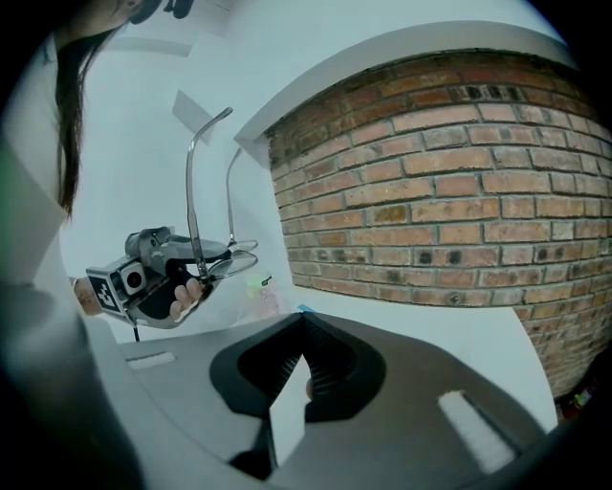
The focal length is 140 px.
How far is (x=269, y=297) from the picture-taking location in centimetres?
33.9

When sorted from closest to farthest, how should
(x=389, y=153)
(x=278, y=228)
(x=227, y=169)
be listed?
1. (x=389, y=153)
2. (x=227, y=169)
3. (x=278, y=228)

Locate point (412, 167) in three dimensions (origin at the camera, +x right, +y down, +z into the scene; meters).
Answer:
(0.265, -0.188, 0.288)

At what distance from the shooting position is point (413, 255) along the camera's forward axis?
334 mm

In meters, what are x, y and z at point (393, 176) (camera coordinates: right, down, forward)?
(0.226, -0.173, 0.323)

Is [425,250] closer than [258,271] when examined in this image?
Yes

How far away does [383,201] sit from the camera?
1.160ft

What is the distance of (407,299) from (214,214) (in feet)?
2.32

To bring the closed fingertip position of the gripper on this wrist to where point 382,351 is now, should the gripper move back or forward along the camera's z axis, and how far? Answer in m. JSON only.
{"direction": "back", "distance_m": 0.053}

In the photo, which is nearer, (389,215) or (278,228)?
(389,215)

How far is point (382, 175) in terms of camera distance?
33.8cm

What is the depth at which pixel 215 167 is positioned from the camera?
1.507ft

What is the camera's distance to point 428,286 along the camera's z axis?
1.049 feet

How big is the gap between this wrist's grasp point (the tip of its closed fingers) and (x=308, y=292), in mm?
513

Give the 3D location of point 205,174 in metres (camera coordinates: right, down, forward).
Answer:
(-0.383, -0.258, 0.449)

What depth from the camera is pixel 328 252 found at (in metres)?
0.50

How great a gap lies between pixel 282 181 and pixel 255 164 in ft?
0.46

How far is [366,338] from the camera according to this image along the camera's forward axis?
6.5cm

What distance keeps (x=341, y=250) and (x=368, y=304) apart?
196 millimetres

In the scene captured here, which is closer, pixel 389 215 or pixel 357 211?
pixel 389 215

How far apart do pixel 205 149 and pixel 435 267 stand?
2.840ft

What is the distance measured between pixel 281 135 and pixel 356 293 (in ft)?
2.20

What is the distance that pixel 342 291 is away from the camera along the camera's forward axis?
0.50 m

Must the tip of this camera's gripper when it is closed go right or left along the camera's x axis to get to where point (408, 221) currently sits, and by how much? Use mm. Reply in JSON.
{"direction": "right", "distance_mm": 272}

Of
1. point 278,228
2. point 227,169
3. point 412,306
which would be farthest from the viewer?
point 278,228

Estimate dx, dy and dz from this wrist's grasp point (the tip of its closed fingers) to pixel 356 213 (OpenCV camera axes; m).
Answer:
(0.154, -0.139, 0.302)

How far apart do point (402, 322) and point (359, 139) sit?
0.52 metres
